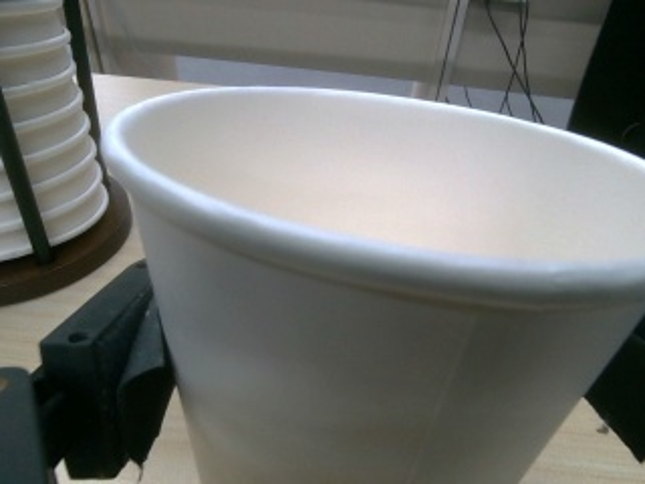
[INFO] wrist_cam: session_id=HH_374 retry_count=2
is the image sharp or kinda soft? It's a bit soft and grainy, though the main shapes are still clear.
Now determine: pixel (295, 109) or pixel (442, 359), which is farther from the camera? pixel (295, 109)
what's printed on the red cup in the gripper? The cup in the gripper is white, not red, and no print is visible on it.
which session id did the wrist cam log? HH_374
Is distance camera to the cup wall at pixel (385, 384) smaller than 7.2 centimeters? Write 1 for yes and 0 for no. 1
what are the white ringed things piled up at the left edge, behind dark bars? a stack of cups or lids
